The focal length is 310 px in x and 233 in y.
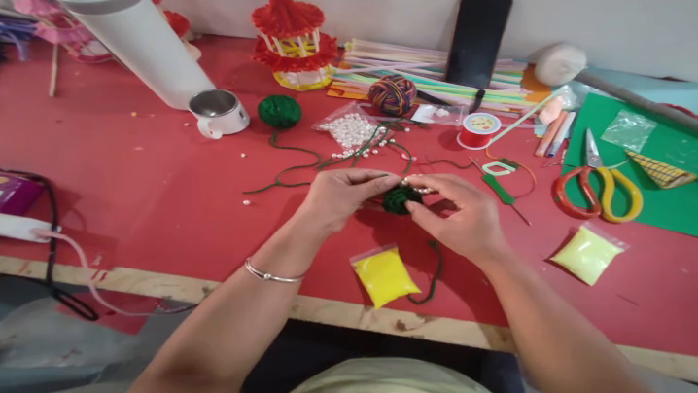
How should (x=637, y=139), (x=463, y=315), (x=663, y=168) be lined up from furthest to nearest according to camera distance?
(x=637, y=139) → (x=663, y=168) → (x=463, y=315)

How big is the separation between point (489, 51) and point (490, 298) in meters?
0.47

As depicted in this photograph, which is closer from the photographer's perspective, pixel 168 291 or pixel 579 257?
pixel 579 257

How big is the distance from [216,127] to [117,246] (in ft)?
0.79

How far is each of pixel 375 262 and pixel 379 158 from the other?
0.20 meters

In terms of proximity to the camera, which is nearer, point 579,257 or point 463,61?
point 579,257

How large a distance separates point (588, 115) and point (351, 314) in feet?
1.69

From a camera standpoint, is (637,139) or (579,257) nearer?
(579,257)

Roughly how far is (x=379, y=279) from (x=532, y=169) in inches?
11.67

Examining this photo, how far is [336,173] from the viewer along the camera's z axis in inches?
13.82

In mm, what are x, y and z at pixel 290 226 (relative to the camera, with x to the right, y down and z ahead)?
(-56, 41, 317)

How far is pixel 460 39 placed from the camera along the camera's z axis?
454 millimetres

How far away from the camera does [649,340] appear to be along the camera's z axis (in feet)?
0.98

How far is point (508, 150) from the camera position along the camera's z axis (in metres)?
0.43

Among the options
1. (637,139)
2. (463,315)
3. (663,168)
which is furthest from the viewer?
(637,139)

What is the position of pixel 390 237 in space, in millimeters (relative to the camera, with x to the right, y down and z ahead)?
(55, 68, 377)

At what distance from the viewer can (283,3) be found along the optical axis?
400 millimetres

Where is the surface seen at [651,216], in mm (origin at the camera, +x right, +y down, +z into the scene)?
(398, 36, 356)

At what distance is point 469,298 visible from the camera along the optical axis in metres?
0.33

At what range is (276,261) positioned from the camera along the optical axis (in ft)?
1.04

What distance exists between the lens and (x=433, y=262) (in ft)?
1.17

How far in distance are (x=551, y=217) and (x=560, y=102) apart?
0.24 meters

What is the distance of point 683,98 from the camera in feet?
1.48
